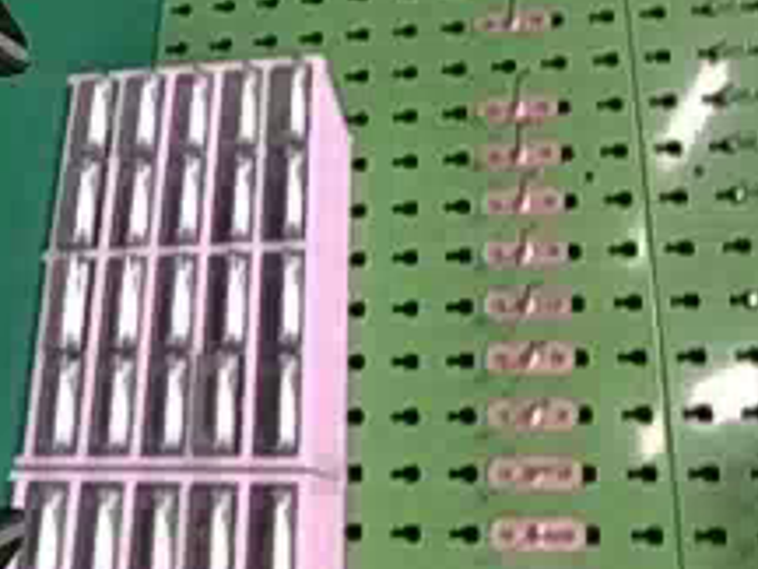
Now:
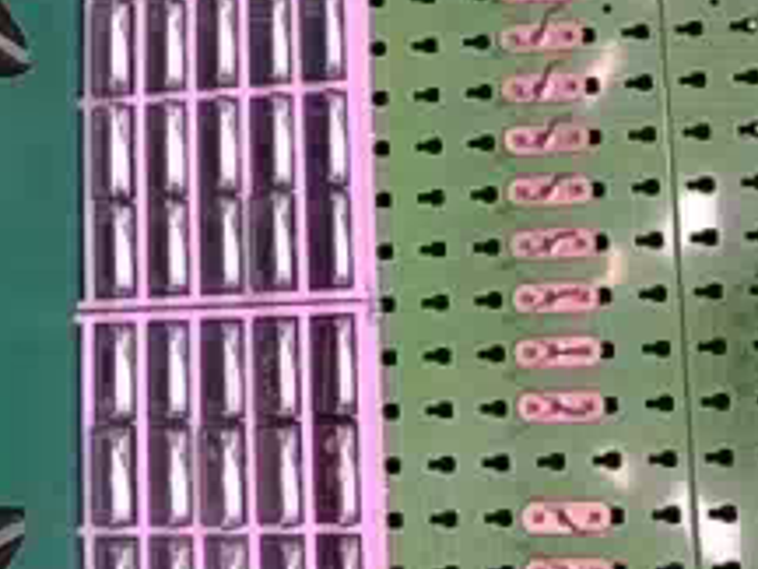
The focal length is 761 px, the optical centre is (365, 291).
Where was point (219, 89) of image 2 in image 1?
[179, 246]
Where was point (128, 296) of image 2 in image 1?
[65, 454]
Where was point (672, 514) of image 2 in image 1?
out of view
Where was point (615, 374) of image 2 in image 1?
[602, 563]
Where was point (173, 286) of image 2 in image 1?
[113, 445]
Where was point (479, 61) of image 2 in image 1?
[459, 225]
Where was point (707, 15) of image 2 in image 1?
[692, 184]
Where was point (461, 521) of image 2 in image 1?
out of view
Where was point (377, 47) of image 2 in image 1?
[357, 209]
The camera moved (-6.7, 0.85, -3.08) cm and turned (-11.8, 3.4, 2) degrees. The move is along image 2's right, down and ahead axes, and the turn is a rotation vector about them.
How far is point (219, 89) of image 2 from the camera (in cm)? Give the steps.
Same point in image 1: (179, 246)
Lens distortion: small
Corrected for the turn = (179, 246) rotated by (11.8, -3.4, -2) degrees = (119, 90)
Disparity in x = 119 − 219 = -100 px
Pixels from centre = 119 − 365 = -246 px
Depth = (focal length × move right − pixels from centre × move ahead) ÷ disparity = (761 × (-6.7) − (-246) × (-3.08)) ÷ (-100) = (-5098.7 − 757.68) ÷ (-100) = -5856.38 ÷ (-100) = 58.6 cm
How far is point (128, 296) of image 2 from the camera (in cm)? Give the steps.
Same point in image 1: (65, 454)
Lens distortion: small
Corrected for the turn = (65, 454) rotated by (11.8, -3.4, -2) degrees = (23, 308)
Disparity in x = 23 − 128 = -105 px
Pixels from centre = 23 − 365 = -342 px
Depth = (focal length × move right − pixels from centre × move ahead) ÷ disparity = (761 × (-6.7) − (-342) × (-3.08)) ÷ (-105) = (-5098.7 − 1053.36) ÷ (-105) = -6152.06 ÷ (-105) = 58.6 cm
